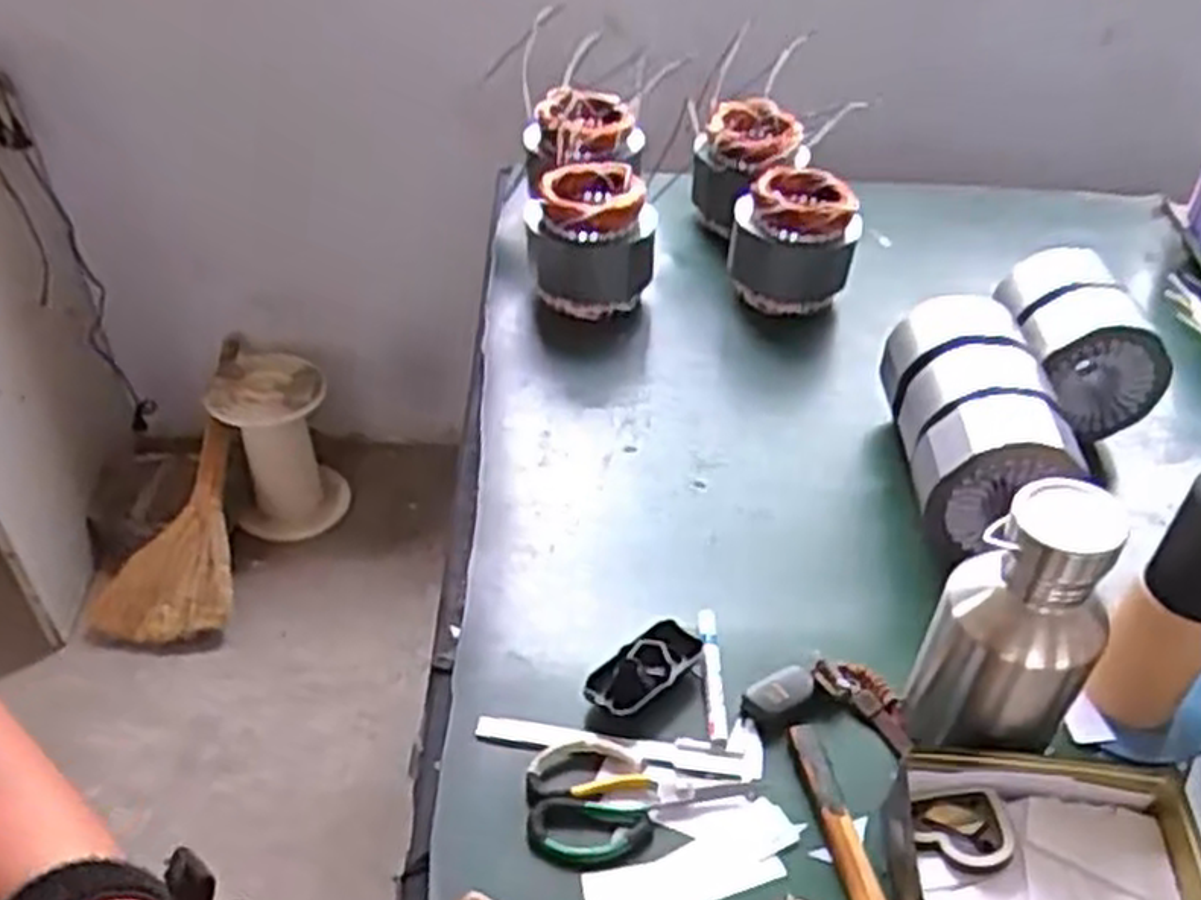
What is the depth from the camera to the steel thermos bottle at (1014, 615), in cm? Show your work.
Opposite edges: (1075, 478), (965, 751)
Real span across the line of sight ≈ 22.5 cm
Span in pixels = √((1075 − 965)² + (751 − 478)²) = 294 px
Focal length ≈ 1080 px
Depth = focal length × real span ÷ span in pixels = 1080 × 22.5 ÷ 294 = 82.7 cm
